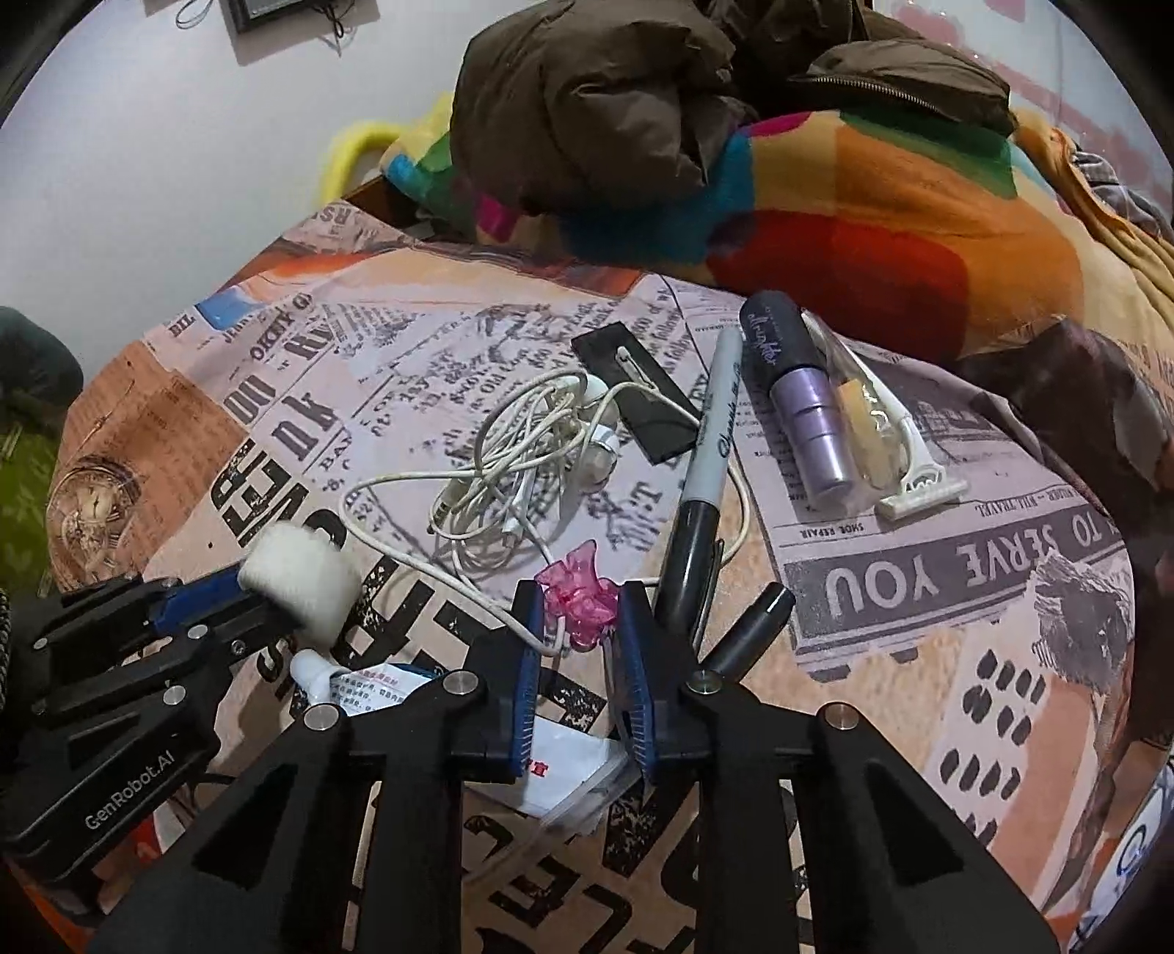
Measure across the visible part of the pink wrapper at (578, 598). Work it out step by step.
True size ≈ 2.7 cm
Opposite edges: (559, 560), (601, 642)
Size in the image = sqrt((601 - 559)^2 + (642 - 560)^2) = 92 px
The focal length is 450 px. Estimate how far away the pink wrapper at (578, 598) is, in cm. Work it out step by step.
Distance = focal length * true size / size in the image = 450 * 2.7 / 92 = 13.2 cm
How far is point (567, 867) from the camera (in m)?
0.09
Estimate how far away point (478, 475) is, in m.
0.16
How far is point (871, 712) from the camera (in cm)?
9.4
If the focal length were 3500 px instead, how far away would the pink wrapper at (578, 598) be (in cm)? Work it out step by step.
Distance = focal length * true size / size in the image = 3500 * 2.7 / 92 = 102.7 cm
